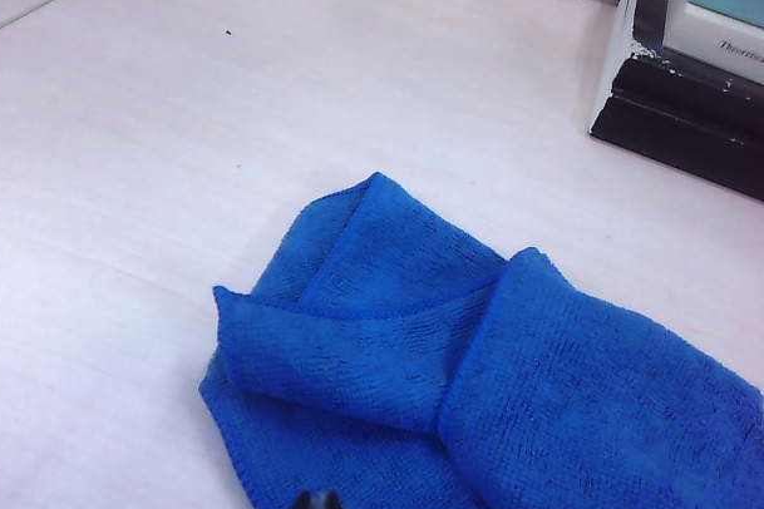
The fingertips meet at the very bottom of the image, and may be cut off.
**Question:** How much more must the gripper move forward for its fingers to be level with the rag located at (487, 403)?
(a) 1 inch
(b) 13 inches
(c) 6 inches
(d) 3 inches
**Answer:** (d)

**Question:** The rag located at (487, 403) - right of the hand or not?
(a) No
(b) Yes
**Answer:** (b)

